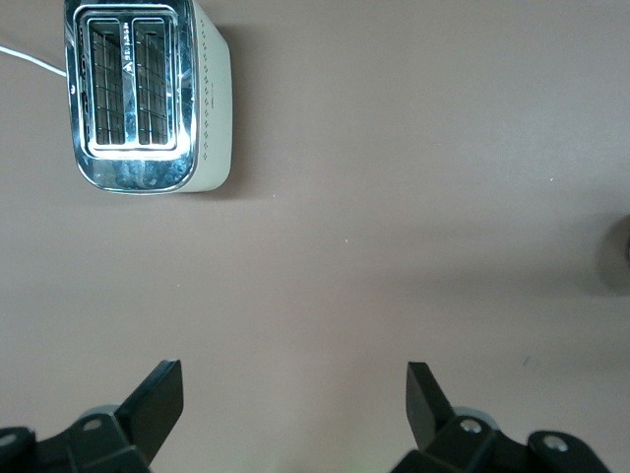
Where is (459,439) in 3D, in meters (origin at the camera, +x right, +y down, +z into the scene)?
(0.037, 0.052, 0.099)

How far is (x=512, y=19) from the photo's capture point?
22.69 inches

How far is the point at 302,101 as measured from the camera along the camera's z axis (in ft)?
1.984

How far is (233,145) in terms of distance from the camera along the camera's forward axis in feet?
2.029

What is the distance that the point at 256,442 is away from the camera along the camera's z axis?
2.261ft

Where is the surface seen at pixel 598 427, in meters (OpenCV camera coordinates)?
(0.486, 0.324, 0.658)

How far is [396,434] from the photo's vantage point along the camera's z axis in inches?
26.60

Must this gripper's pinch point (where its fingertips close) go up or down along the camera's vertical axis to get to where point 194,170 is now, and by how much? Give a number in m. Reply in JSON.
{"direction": "up", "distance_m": 0.146}

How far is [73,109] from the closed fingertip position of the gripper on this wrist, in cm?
45.5

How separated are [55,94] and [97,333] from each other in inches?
16.15

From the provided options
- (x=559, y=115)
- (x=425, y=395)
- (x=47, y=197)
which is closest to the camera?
(x=425, y=395)

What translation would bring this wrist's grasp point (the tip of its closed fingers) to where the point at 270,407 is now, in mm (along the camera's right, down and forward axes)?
(-75, 235, 514)

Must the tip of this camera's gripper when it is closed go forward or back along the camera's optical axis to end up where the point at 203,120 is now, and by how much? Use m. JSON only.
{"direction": "forward", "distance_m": 0.297}

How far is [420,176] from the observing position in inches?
24.13

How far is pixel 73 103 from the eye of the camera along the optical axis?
448 millimetres

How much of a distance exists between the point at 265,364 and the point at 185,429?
0.198m

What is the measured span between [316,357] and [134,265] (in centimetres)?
35.2

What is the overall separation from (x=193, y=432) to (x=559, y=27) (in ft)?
2.972

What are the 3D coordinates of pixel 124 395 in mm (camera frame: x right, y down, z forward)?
(-351, 281, 687)

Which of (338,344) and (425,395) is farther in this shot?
(338,344)

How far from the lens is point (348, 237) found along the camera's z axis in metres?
0.631

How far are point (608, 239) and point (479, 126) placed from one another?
281mm

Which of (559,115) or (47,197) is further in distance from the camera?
(47,197)

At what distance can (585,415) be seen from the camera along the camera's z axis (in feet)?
2.153

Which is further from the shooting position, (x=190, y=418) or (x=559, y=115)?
(x=190, y=418)

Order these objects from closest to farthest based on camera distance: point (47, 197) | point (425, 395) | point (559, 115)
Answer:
point (425, 395) → point (559, 115) → point (47, 197)

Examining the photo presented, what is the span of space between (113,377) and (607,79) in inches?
37.72
